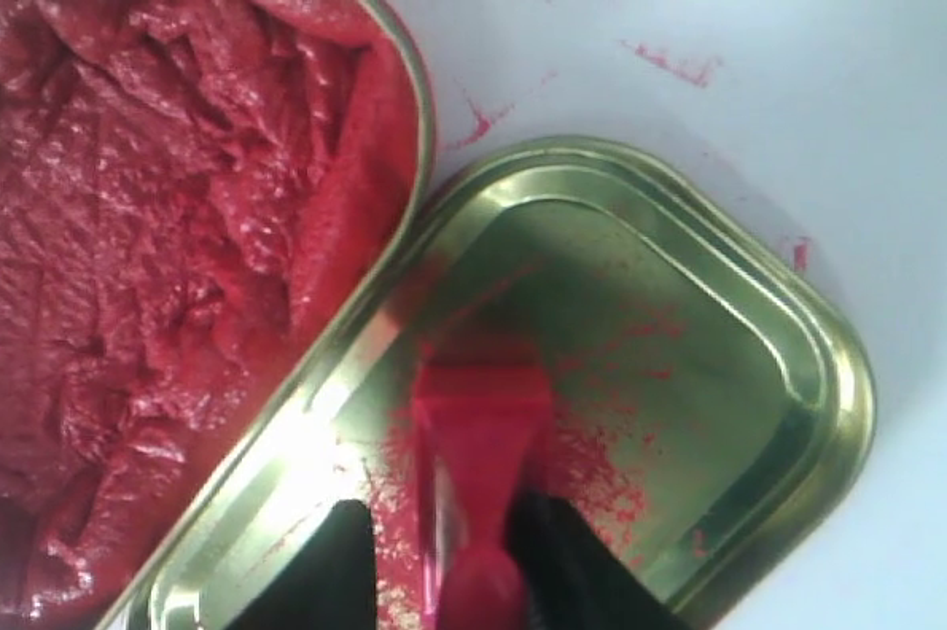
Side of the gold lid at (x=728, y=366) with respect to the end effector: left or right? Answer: Right
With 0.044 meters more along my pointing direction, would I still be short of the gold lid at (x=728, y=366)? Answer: No
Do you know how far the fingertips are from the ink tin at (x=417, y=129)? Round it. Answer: 6 centimeters
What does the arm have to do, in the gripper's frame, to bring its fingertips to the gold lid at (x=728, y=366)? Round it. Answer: Right 5 centimeters, then up 2 centimeters, then forward 2 centimeters
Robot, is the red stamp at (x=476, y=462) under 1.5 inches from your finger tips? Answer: Yes
